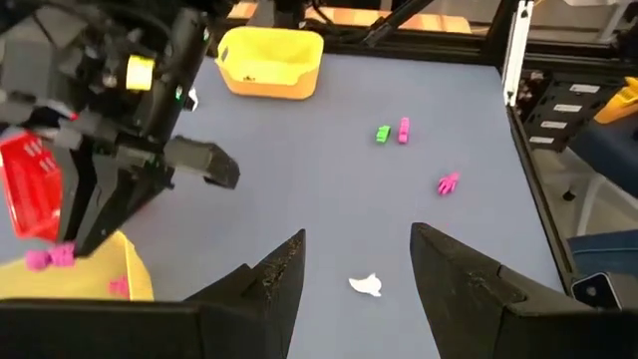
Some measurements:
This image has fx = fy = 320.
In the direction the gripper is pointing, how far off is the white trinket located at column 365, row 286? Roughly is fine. Around 17 centimeters.
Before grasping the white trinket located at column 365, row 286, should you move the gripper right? Yes.
